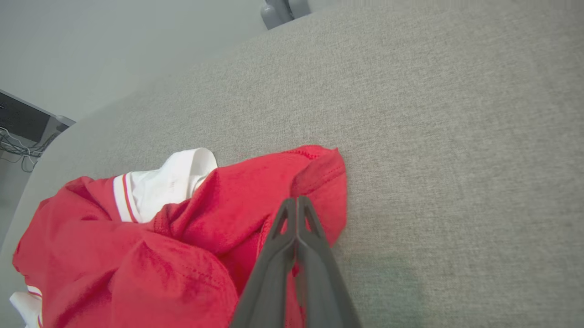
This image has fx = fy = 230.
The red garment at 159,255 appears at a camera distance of 0.127m.
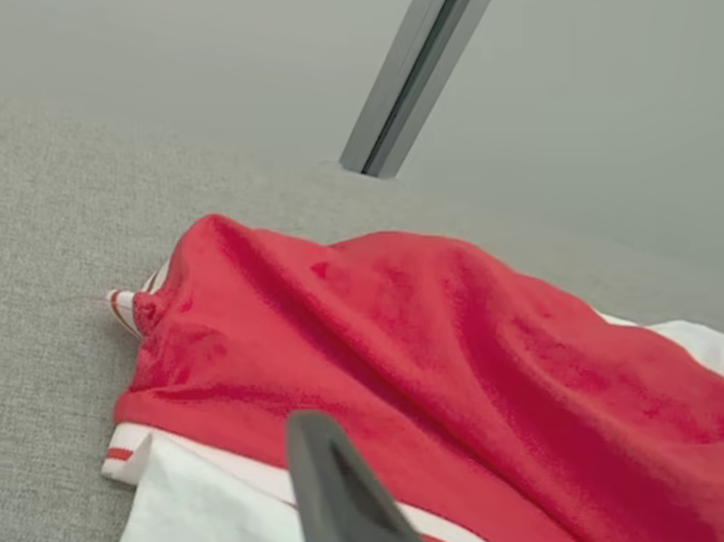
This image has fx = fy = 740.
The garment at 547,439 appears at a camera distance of 0.247m.
